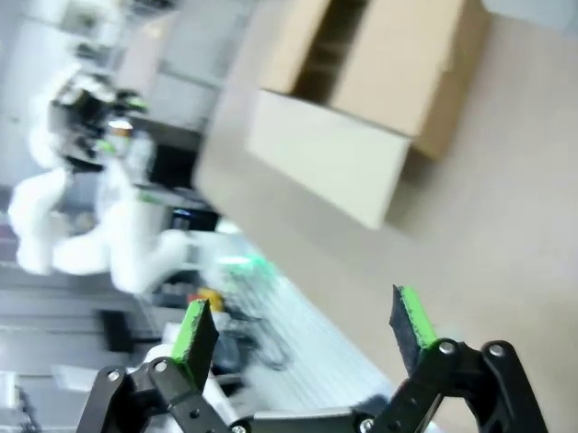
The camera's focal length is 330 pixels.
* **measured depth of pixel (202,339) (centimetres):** 12
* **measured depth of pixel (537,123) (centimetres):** 34
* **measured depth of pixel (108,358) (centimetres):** 311
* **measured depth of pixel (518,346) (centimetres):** 33
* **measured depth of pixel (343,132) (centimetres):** 45
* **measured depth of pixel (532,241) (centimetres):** 34
